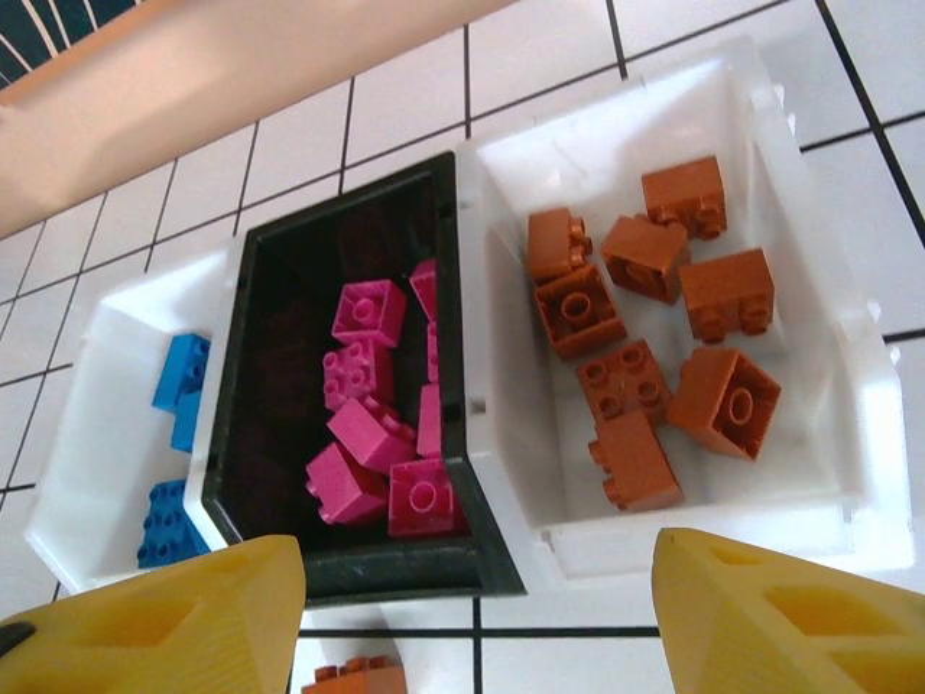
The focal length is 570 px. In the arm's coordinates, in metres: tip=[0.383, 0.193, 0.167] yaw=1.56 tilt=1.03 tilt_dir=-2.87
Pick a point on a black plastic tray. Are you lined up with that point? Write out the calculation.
Black plastic tray: at (262, 420)
Where the gripper would land if lowered straight down: (653, 620)
Gap right in the picture ≈ -0.148 m
Gap up in the picture ≈ 0.086 m
Picture right, in the arm's axes = (cos(yaw), sin(yaw)) = (cos(1.56), sin(1.56)) = (0.011, 1.000)
Picture up, in the arm's axes = (-sin(yaw), cos(yaw)) = (-1.000, 0.011)
Move = gap right × picture right + gap up × picture up = -0.148 × (0.011, 1.000) + 0.086 × (-1.000, 0.011) = (-0.088, -0.147) m
Goal = tip + move = (0.383, 0.193) + (-0.088, -0.147) = (0.295, 0.046) m
Length of the move = √((-0.088)² + (-0.147)²) = 0.171 m
Lined up (within 0.02 m)? 0.171 ≥ 0.02, so no
